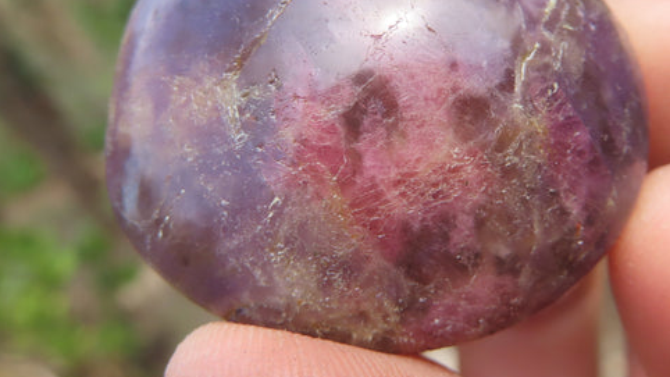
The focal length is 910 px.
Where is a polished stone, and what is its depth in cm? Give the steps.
Location: (374, 118)
Edges: (111, 102), (645, 135)
Apparent size = √((645 − 111)² + (135 − 102)²) = 535 px
Real size ≈ 4.5 cm
Distance from the camera = focal length × real size ÷ apparent size = 910 × 4.5 ÷ 535 = 7.7 cm
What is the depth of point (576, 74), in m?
0.08
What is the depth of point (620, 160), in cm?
8.0
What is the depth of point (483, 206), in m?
0.07
